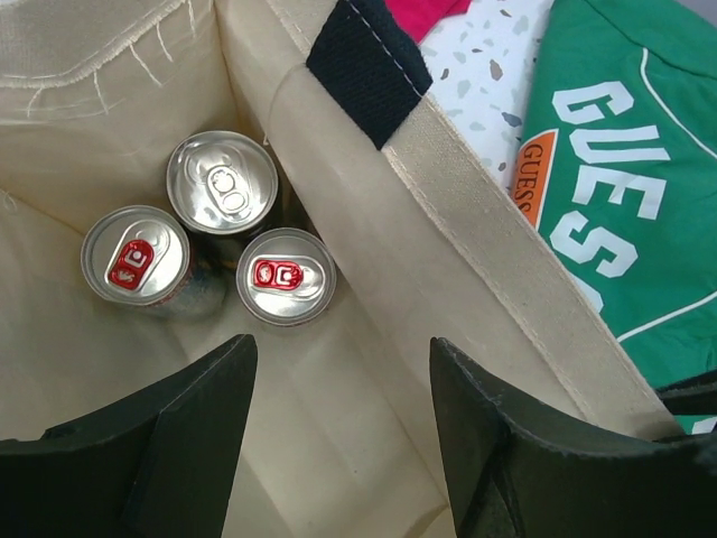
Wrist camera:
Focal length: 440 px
Query: Please report the distance between the lens and pixel (186,223). [meters] Answer in JSON.
Result: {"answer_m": 0.214}
Query: If you measured from the camera, how much farther would pixel (281,166) be than the navy strap at (370,62) in meters? Answer in JSON.
Result: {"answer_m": 0.092}
Query: which one is more distant pixel (680,98) or pixel (612,395)
Answer in JSON.
Result: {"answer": "pixel (680,98)"}
Query: Check which of pixel (547,158) and pixel (406,288) is farther from the camera. Answer in JSON.
Result: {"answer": "pixel (547,158)"}
Query: What's the 3D distance pixel (680,98) to the navy strap at (370,62) in meters? Answer in JSON.
Result: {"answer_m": 0.416}
Query: How far is pixel (260,238) from me, looking through this camera in meters? Answer in JSON.
Result: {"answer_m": 0.226}
